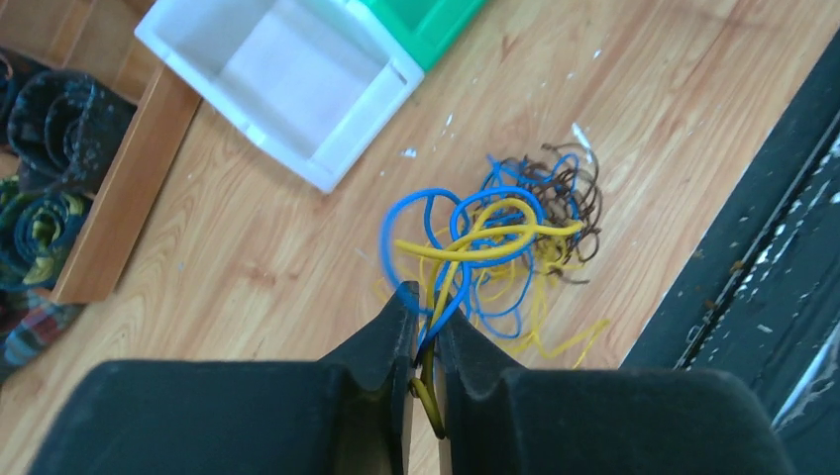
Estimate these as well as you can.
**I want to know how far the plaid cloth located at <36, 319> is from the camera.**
~38.0 centimeters

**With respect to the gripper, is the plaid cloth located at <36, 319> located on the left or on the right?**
Left

